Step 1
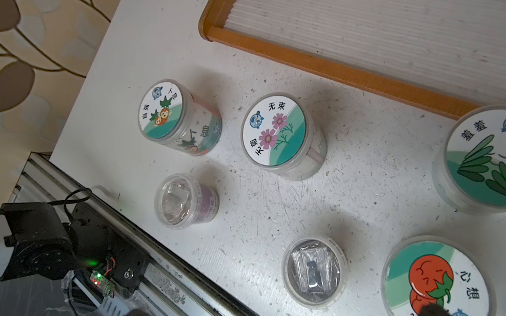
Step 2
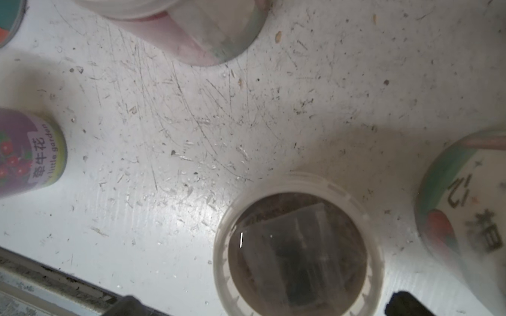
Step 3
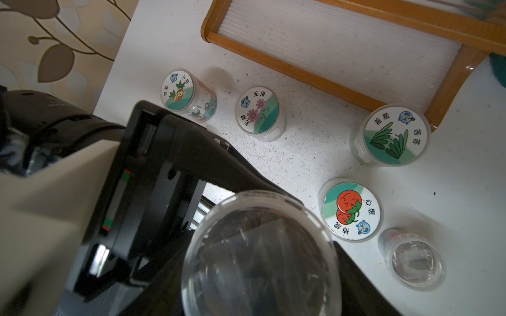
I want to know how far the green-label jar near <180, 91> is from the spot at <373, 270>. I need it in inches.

They're about 18.8 inches apart.

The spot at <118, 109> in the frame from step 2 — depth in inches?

Around 7.1 inches.

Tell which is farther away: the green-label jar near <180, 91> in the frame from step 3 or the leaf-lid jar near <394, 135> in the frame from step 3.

It's the green-label jar.

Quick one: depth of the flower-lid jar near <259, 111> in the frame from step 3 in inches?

Estimated at 12.0 inches.

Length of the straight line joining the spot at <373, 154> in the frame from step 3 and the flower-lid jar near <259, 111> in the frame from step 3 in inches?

Looks like 7.3 inches.

